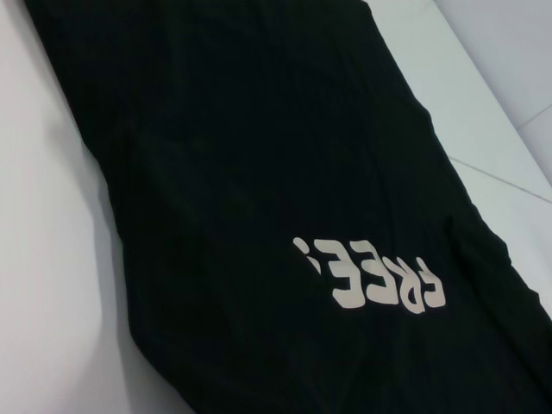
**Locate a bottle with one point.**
I don't see the bottle anywhere in the frame.

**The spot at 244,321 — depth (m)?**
approximately 0.267 m

